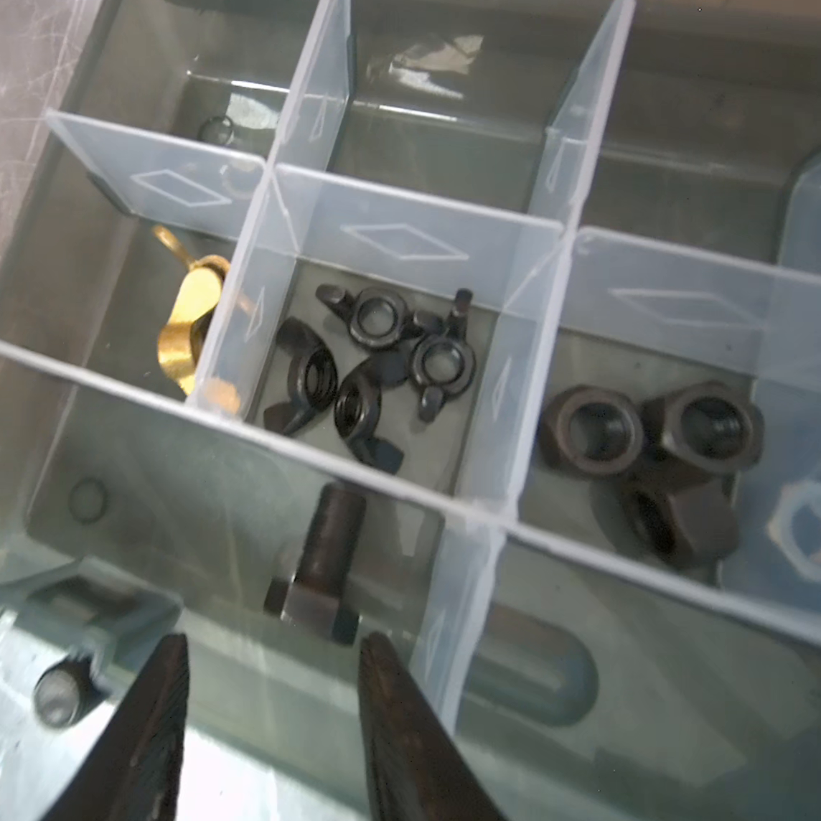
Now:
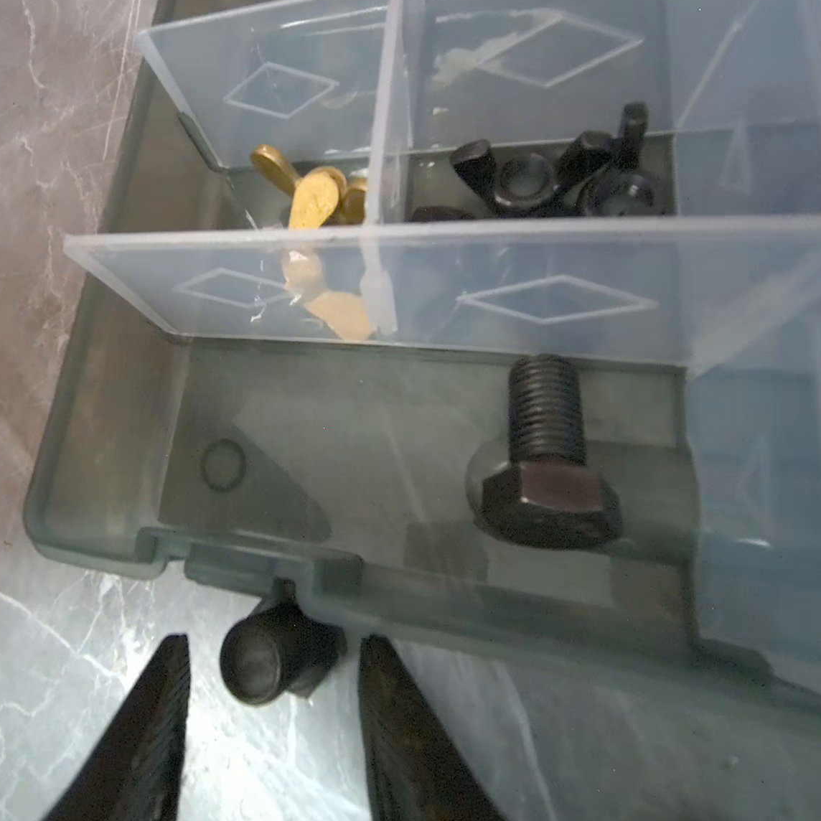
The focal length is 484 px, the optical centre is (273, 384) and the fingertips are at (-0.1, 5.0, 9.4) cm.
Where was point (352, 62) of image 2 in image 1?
[242, 195]
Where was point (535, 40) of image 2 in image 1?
[388, 232]
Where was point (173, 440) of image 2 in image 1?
[49, 464]
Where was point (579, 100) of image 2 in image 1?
[428, 272]
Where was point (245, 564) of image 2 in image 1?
[58, 634]
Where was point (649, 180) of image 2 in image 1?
[466, 351]
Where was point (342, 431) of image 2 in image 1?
[190, 497]
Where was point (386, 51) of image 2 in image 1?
[248, 223]
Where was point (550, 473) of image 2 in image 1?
[307, 598]
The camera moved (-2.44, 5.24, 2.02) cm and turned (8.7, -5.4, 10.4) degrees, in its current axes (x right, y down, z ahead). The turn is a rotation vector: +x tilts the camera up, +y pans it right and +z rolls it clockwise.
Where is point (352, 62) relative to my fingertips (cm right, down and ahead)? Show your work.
Match in image 1: (242, 195)
Lens distortion: small
Corrected for the turn = (242, 195) rotated by (-8.7, 5.4, -10.4) degrees = (262, 280)
Parallax in y = 280 − 62 = 218 px
Pixels from centre = 280 − 384 = -104 px
Depth = (focal length × move down − pixels from centre × move ahead) / parallax = (484 × 5.24 − (-104) × 2.02) / 218 = (2536.16 − (-210.08)) / 218 = 2746.24 / 218 = 12.6 cm
Right of the camera ≈ 2.1 cm
Down from the camera ≈ -7.9 cm
From the fingertips = (right, down, depth) − fingertips = (2.1, -7.9, 12.6) − (-0.1, 5.0, 9.4) = (2.2, -12.9, 3.2) cm
Would closing now pinch that exact spot? no
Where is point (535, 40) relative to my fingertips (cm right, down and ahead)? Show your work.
Match in image 1: (388, 232)
Lens distortion: small
Corrected for the turn = (388, 232) rotated by (-8.7, 5.4, -10.4) degrees = (409, 285)
Parallax in y = 285 − 40 = 245 px
Pixels from centre = 285 − 384 = -99 px
Depth = (focal length × move down − pixels from centre × move ahead) / parallax = (484 × 5.24 − (-99) × 2.02) / 245 = (2536.16 − (-199.98)) / 245 = 2736.14 / 245 = 11.2 cm
Right of the camera ≈ 6.1 cm
Down from the camera ≈ -7.5 cm
From the fingertips = (right, down, depth) − fingertips = (6.1, -7.5, 11.2) − (-0.1, 5.0, 9.4) = (6.2, -12.5, 1.8) cm
Would closing now pinch that exact spot? no
